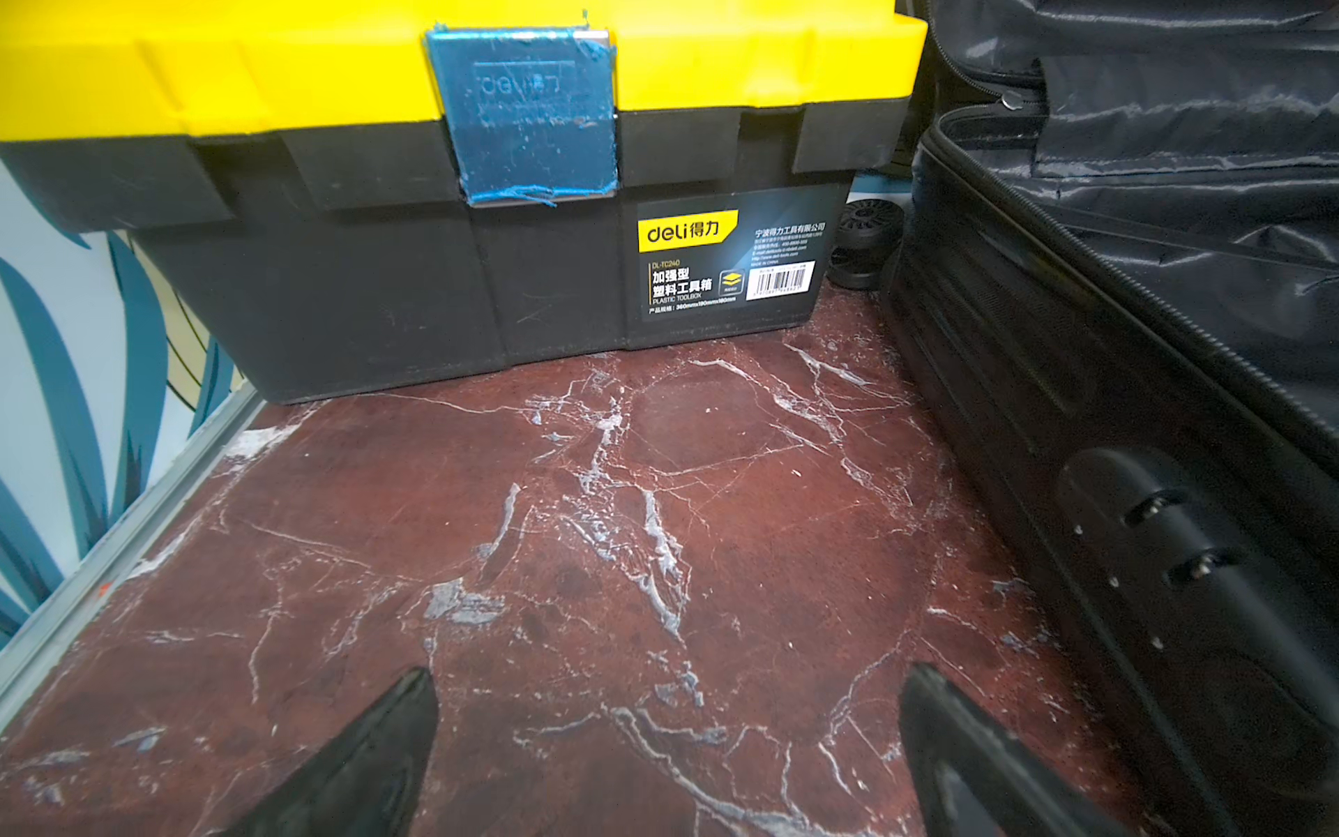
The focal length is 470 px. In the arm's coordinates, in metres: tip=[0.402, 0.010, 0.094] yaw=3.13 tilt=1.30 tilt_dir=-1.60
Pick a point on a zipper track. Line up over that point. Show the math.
Zipper track: at (1181, 325)
Spot straight below the gripper: (655, 785)
Gap right in the picture ~ 0.143 m
Gap up in the picture ~ 0.077 m
Picture right, in the arm's axes = (cos(yaw), sin(yaw)) = (cos(3.13), sin(3.13)) = (-1.000, 0.012)
Picture up, in the arm's axes = (-sin(yaw), cos(yaw)) = (-0.012, -1.000)
Move = gap right * picture right + gap up * picture up = 0.143 * (-1.000, 0.012) + 0.077 * (-0.012, -1.000) = (-0.144, -0.075) m
New position = tip + move = (0.402, 0.010) + (-0.144, -0.075) = (0.258, -0.065) m
Length of the move = sqrt((-0.144)**2 + (-0.075)**2) = 0.162 m
Lined up before the move (within 0.02 m)? 0.162 >= 0.02, so no
